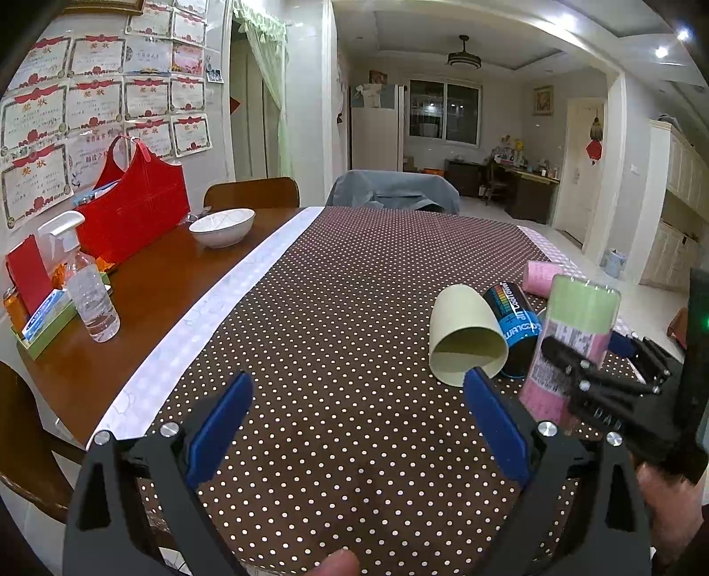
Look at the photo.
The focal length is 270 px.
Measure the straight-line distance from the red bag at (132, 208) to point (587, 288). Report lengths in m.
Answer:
0.947
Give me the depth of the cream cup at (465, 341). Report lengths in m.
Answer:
0.299
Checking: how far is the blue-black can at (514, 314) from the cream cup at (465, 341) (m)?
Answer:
0.066
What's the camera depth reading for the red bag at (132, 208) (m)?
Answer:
0.559
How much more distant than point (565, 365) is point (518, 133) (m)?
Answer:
3.651
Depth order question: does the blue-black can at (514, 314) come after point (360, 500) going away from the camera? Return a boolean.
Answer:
True
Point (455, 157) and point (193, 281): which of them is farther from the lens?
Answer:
point (455, 157)
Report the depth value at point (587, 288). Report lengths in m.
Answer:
0.144
